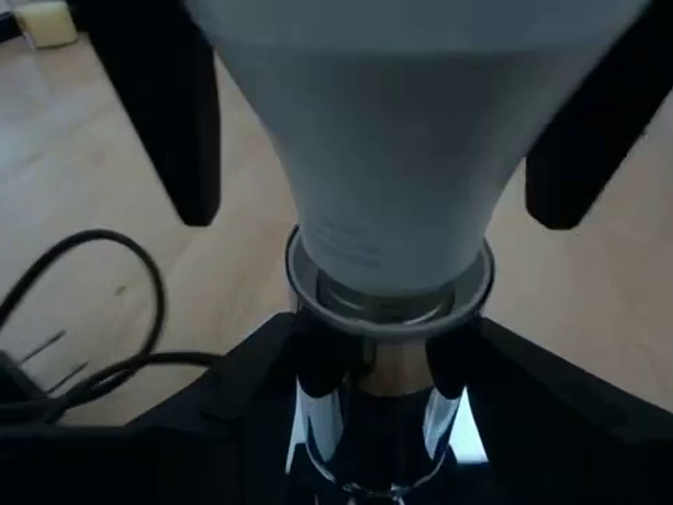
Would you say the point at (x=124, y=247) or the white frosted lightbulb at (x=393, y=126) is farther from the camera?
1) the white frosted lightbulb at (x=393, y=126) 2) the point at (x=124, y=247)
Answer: 2
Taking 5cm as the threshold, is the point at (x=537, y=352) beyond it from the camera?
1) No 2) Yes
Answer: 2
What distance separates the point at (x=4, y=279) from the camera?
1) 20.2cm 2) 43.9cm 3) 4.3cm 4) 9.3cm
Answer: 1
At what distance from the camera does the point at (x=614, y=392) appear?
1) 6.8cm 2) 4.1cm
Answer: 1
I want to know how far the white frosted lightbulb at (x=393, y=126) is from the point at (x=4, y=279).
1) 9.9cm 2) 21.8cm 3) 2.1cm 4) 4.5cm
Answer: 2
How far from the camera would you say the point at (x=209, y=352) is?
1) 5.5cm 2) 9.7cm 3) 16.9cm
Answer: 3
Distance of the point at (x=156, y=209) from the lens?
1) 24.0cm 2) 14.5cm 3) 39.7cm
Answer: 1
